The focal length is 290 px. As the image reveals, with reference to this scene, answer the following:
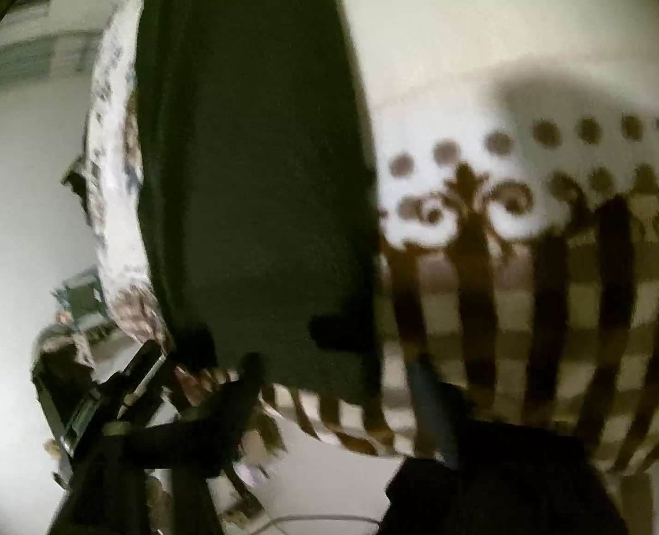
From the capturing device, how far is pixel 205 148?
160 millimetres

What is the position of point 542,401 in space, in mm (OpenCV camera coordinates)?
(93, 57, 89)

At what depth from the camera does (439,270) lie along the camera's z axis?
110 mm

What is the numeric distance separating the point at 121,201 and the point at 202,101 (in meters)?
0.31

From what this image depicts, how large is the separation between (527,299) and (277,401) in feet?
0.56

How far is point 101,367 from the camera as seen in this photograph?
1145 mm

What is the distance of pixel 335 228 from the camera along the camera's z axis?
0.12 metres

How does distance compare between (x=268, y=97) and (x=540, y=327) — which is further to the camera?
(x=268, y=97)

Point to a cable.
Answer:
(293,519)

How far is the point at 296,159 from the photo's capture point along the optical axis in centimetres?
12.2

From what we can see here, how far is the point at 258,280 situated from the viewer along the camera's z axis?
0.503 feet

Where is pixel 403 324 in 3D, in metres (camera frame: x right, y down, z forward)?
(0.033, 0.025, 0.125)

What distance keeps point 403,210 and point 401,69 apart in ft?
0.21

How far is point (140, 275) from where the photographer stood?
336 millimetres

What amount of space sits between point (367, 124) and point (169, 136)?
0.531ft

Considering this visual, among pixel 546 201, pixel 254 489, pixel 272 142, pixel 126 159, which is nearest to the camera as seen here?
pixel 546 201

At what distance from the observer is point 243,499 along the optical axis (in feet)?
6.20

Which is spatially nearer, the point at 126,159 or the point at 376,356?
the point at 376,356
